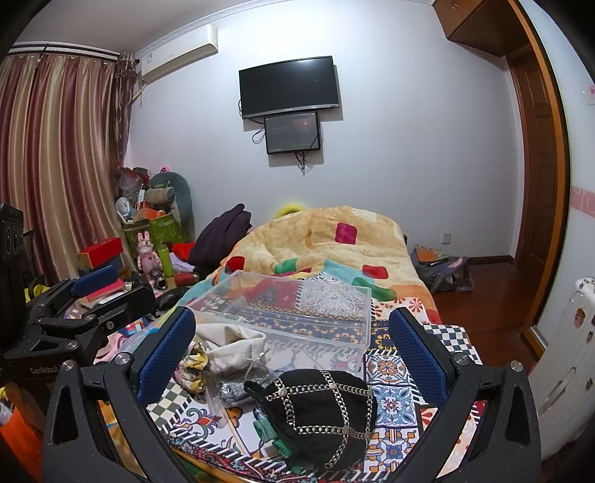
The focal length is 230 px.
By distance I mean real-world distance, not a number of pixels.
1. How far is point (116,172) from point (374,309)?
Roughly 2.39 m
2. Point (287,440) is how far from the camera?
Roughly 0.14 m
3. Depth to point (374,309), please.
Roughly 0.44 m
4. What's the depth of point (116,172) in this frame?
Roughly 1.67 m
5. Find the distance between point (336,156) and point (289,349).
Roughly 1.57 m
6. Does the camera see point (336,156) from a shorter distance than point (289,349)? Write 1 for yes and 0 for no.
0
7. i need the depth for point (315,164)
Roughly 1.64 m
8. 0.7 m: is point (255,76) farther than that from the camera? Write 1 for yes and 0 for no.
1
